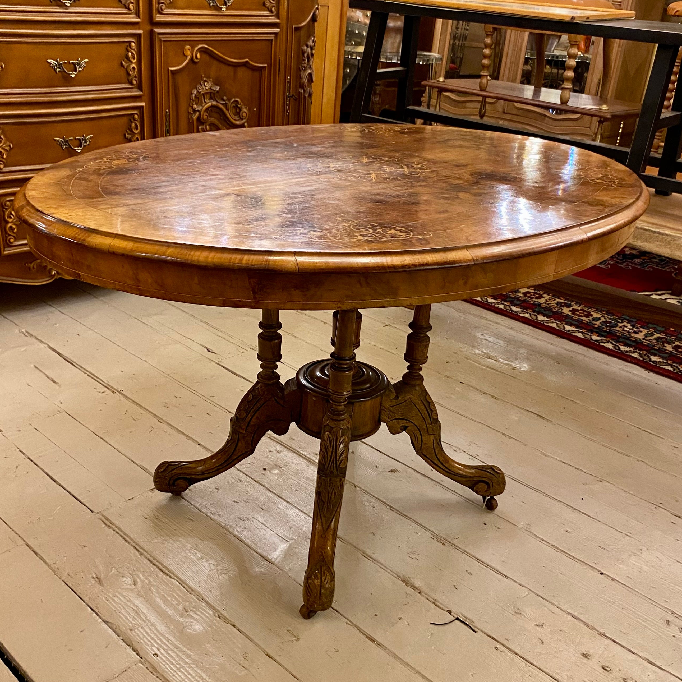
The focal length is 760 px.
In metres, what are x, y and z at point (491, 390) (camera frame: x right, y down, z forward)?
(0.45, 0.15, 2.28)

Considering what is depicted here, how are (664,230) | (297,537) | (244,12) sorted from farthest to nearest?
(244,12) → (664,230) → (297,537)

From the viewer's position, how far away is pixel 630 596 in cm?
151

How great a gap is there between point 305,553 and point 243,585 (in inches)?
6.1

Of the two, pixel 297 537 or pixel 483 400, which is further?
pixel 483 400

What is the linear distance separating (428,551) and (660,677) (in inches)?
18.9

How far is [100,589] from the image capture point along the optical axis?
143cm

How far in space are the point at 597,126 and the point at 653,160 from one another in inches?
54.2

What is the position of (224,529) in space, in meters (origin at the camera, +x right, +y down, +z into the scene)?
(-0.25, 0.40, 1.62)

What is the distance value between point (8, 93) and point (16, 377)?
2.81 feet

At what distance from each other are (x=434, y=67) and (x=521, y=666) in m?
5.01

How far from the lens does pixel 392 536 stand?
5.35 ft

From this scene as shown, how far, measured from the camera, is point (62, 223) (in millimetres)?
1023

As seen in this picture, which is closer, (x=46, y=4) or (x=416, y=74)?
(x=46, y=4)

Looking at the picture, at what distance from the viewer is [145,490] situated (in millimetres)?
1726

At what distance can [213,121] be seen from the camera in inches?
113

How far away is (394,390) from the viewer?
1605 mm

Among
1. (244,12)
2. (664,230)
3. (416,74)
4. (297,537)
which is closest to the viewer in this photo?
(297,537)

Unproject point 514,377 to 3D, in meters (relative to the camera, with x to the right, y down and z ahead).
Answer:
(0.54, 0.11, 2.38)

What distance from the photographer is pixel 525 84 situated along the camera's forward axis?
496 cm

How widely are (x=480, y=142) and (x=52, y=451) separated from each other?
126 cm

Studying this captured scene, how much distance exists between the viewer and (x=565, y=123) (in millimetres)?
4358

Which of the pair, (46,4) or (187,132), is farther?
(187,132)
